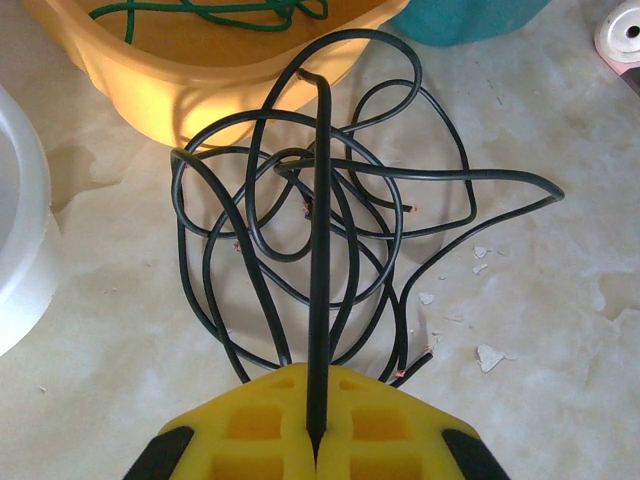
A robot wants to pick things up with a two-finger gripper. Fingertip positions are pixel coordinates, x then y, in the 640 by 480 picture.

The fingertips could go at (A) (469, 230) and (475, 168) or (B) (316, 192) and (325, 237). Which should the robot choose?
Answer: A

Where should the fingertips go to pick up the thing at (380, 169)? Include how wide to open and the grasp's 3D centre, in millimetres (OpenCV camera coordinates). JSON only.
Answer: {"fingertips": [[453, 248], [474, 156]], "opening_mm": 61, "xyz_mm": [79, -23, 205]}

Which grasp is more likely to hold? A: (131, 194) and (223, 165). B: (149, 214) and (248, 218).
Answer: A

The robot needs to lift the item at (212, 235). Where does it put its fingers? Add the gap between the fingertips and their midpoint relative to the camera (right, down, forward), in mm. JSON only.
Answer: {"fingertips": [[165, 255], [219, 157]], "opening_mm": 48, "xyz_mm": [-47, -16, 156]}

